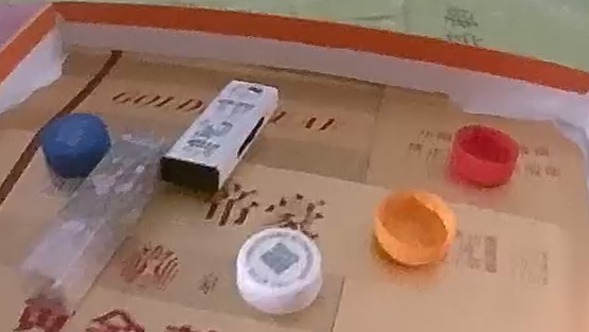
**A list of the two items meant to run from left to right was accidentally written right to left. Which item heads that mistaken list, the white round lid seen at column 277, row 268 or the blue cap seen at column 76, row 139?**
The white round lid.

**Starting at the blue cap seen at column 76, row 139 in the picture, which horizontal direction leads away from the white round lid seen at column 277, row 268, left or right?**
Left.

